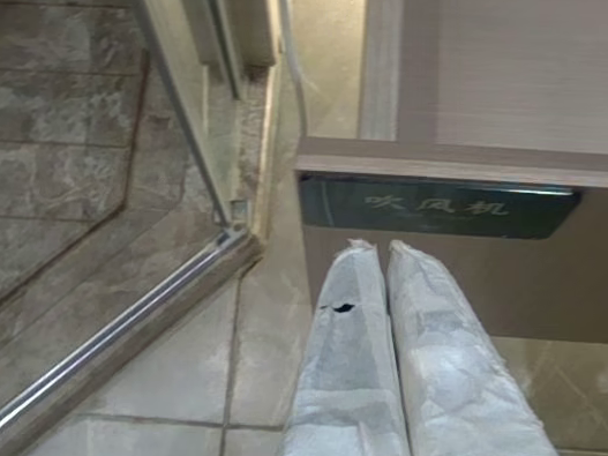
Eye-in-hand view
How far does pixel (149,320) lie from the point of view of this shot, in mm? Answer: About 601 mm from the camera.
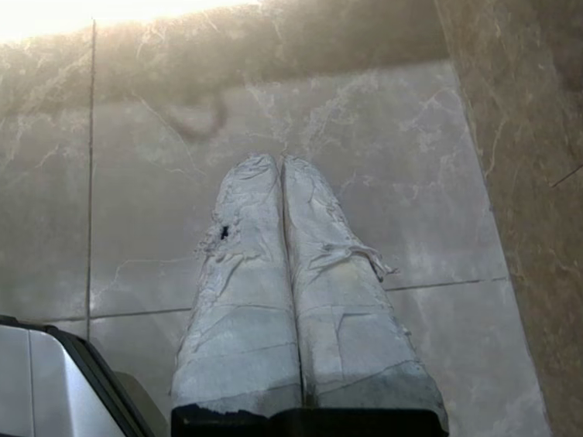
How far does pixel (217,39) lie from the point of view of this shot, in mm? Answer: About 778 mm from the camera.
